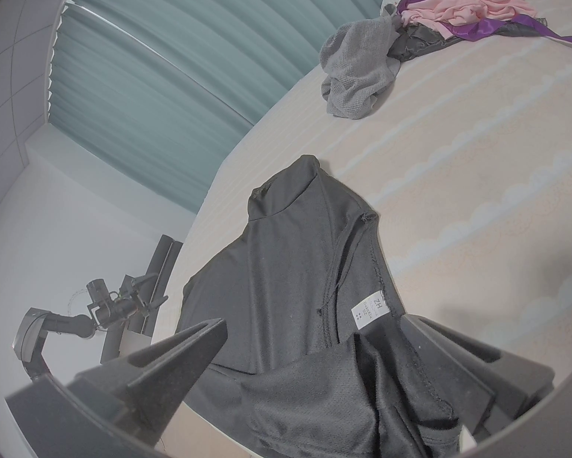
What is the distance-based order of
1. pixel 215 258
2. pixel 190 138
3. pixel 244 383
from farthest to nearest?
pixel 190 138, pixel 215 258, pixel 244 383

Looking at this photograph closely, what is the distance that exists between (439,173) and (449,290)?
0.10 m

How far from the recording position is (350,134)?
10.75 inches

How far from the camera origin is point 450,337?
0.181 ft

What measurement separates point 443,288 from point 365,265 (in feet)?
0.22

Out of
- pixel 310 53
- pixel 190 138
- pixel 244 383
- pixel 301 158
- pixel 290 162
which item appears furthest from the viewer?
pixel 190 138

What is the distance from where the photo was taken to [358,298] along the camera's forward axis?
0.498 ft

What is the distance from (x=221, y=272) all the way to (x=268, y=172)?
266 millimetres

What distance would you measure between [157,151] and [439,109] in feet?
8.17

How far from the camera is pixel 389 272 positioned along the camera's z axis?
14.3 centimetres

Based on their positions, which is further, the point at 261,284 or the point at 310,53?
the point at 310,53

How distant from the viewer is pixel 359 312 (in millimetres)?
144

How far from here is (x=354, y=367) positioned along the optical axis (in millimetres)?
109

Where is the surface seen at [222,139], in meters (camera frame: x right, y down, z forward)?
(-0.634, -0.863, 1.757)

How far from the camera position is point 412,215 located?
0.475 feet

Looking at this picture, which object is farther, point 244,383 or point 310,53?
point 310,53

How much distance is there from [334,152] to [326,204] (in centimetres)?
11.4

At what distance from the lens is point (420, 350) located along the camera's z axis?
64 mm

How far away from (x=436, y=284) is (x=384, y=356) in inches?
2.48

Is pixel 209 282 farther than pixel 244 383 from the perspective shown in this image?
Yes

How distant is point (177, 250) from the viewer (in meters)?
2.27

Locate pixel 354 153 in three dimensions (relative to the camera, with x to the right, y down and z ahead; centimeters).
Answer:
(9.3, -10.5, 24.5)

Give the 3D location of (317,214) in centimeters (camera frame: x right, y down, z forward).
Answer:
(3.9, -1.8, 24.0)
